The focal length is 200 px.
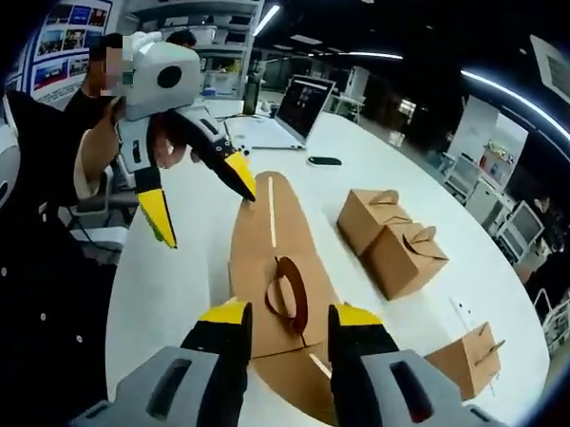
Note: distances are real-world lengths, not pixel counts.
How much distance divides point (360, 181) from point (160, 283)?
0.564m

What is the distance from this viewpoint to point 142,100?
120 mm

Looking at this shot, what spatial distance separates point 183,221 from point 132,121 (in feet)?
0.714

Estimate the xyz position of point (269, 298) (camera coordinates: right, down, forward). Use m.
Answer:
(-0.014, 0.072, 0.159)

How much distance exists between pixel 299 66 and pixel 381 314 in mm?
6330

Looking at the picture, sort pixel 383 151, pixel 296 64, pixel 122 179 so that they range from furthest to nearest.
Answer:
pixel 296 64 > pixel 383 151 > pixel 122 179

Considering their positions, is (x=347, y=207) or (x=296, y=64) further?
(x=296, y=64)

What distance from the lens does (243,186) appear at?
0.606ft

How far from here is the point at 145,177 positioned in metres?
0.129

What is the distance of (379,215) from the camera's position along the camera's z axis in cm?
29.9

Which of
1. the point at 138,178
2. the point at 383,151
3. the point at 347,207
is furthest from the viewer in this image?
the point at 383,151

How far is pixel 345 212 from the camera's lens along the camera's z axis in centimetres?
36.7

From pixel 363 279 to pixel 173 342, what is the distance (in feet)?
0.952

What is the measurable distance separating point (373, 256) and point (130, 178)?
346mm

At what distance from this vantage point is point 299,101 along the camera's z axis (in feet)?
2.302

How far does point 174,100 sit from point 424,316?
453 mm

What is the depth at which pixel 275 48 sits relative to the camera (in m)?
4.354

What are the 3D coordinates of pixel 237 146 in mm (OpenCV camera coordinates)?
(-124, -175, 495)

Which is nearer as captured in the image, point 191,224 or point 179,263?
point 179,263

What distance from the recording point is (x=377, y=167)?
716 mm

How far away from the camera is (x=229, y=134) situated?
661 mm

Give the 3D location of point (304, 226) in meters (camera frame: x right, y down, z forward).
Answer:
(0.021, 0.014, 0.217)
